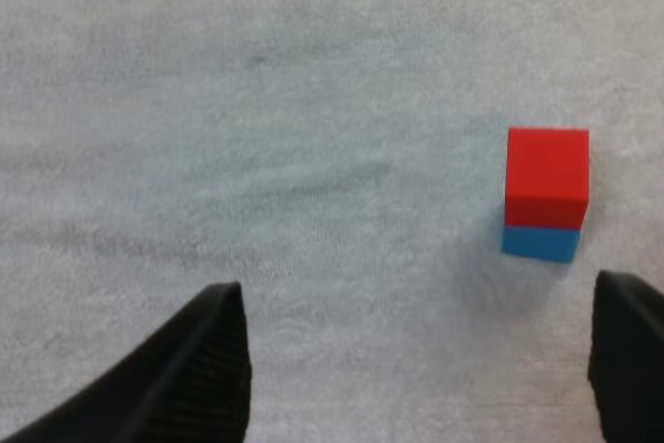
Prompt: What's the as-the-crow-flies distance from the red cube at x=548, y=177 to the blue cube at x=541, y=243? Reply in plain English.
Response: roughly 5.7 centimetres

Prompt: How wide is the red cube at x=548, y=177 from the gripper's point of view? Reply in plain English.
Response: Roughly 3.8 centimetres.

Prompt: how far away is the blue cube at x=541, y=243 from the camera in this shot
Reply in plain English.
Response: Looks like 38.2 centimetres.

Prompt: How far does the camera sit from the red cube at x=548, y=177? Reply in plain English.
Response: Estimated at 33.9 centimetres.

